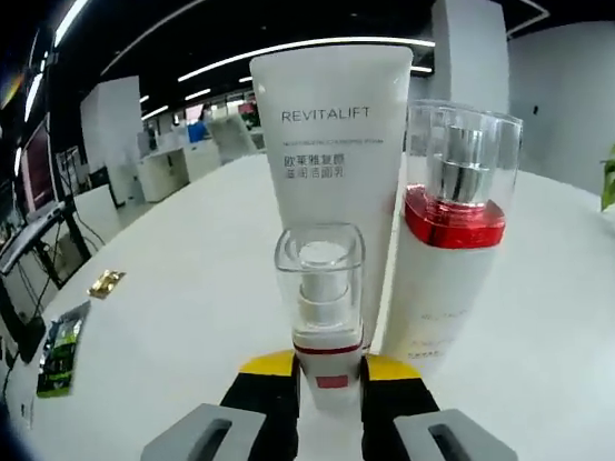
Q: Depth to the spot at pixel (325, 71), please. Measure in metres. Format: JSON
A: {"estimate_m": 0.067}
Q: depth from camera for the tall white REVITALIFT tube at (330, 157)
Measure in metres. Format: JSON
A: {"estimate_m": 0.079}
Q: closer to camera: the white table at (180, 301) or the small white pump bottle at (327, 301)? Format: JSON
A: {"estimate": "small white pump bottle"}
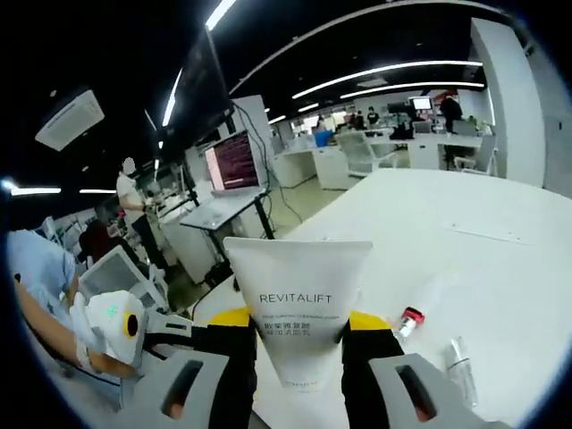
Q: Depth to the white REVITALIFT tube at (299, 308), please. Measure in metres. Format: JSON
A: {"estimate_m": 0.079}
Q: depth from camera for the red-capped bottle at (409, 320)
Measure in metres. Format: JSON
A: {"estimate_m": 0.216}
Q: closer to camera: the spot at pixel (201, 275) or the spot at pixel (298, 122)? Format: JSON
A: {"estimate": "spot at pixel (201, 275)"}
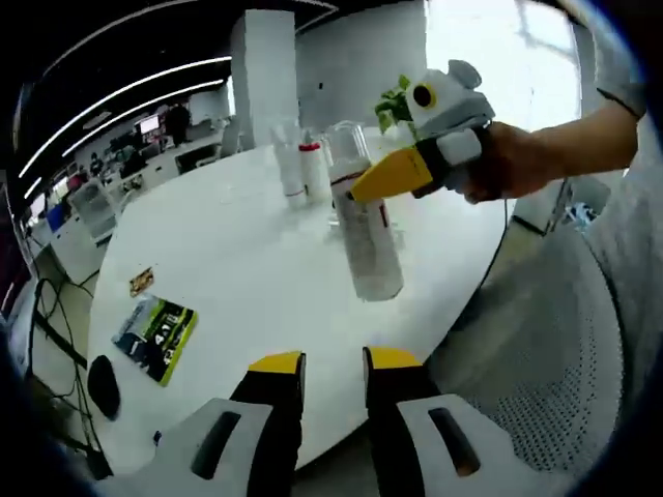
Q: Depth to the green packet at (155, 337), please. Measure in metres. Format: JSON
A: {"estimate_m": 0.205}
Q: depth from camera for the spot at pixel (234, 76)
Measure in metres. Format: JSON
A: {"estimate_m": 2.075}
Q: closer to camera: the spot at pixel (169, 223) or the spot at pixel (260, 246)? Format: JSON
A: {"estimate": "spot at pixel (260, 246)"}
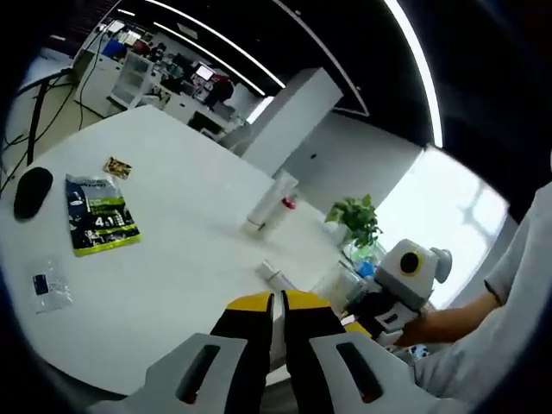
Q: Depth to the potted plant at (358, 220), please. Measure in metres. Format: JSON
A: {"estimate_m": 1.047}
Q: depth from camera for the small tube at (276, 278)
Measure in metres. Format: JSON
A: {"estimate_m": 0.348}
Q: closer to camera: the spot at pixel (334, 170) or the spot at pixel (129, 204)? Format: JSON
A: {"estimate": "spot at pixel (129, 204)"}
